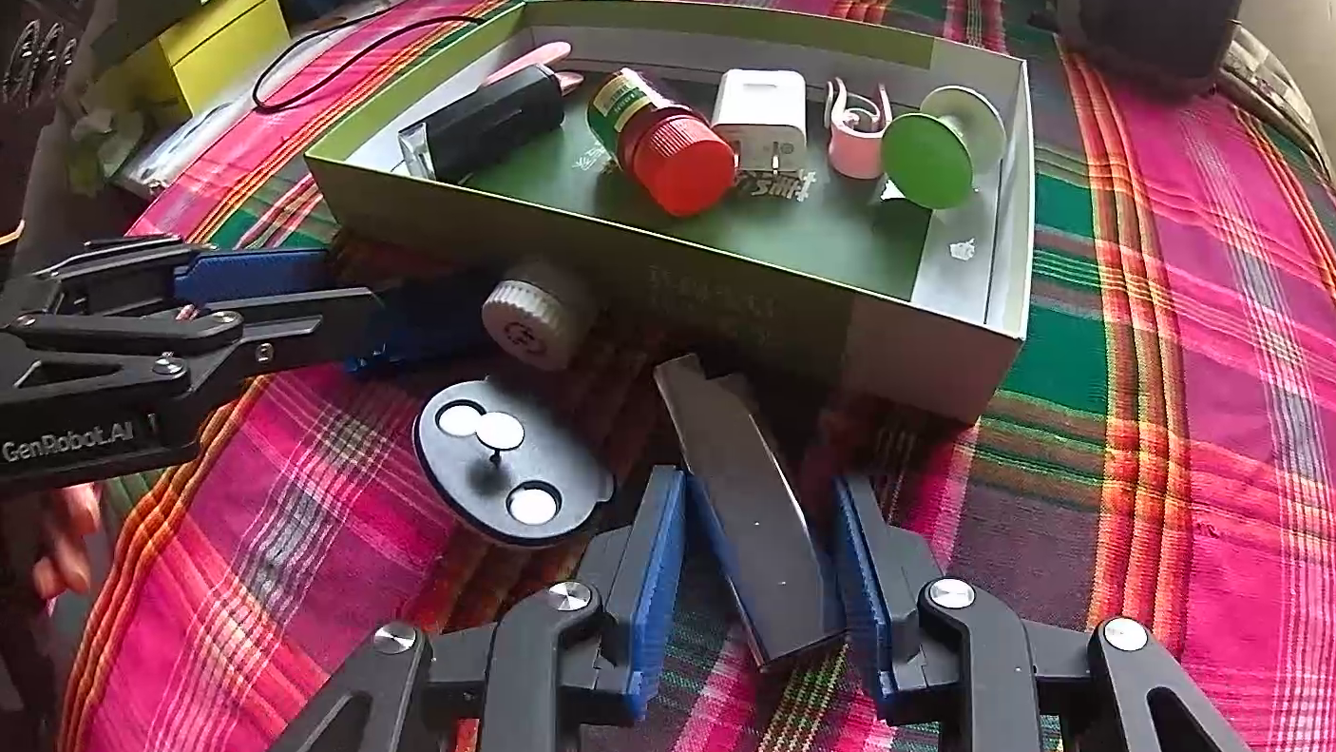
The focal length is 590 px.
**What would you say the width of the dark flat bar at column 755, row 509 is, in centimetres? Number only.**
2.0

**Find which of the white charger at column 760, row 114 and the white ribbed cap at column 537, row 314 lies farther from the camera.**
white charger

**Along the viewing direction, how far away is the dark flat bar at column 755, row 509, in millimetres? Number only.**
115

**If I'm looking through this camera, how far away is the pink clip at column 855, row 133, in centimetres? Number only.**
18.5

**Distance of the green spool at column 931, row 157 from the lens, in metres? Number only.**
0.171

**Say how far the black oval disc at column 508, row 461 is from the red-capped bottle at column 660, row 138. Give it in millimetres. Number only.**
103

